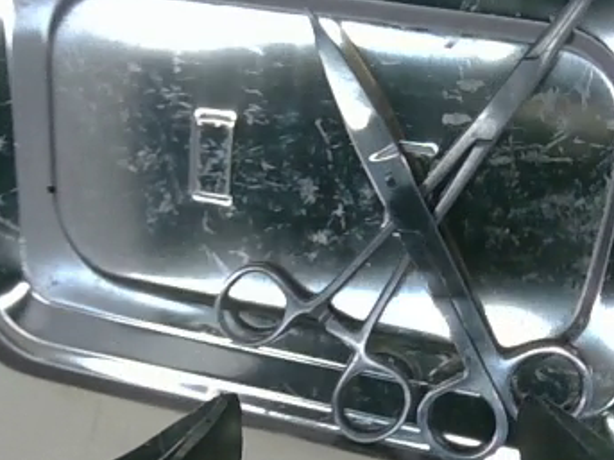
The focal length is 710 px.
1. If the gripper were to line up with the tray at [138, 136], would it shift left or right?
left
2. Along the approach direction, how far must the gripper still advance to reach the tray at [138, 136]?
0.097 m
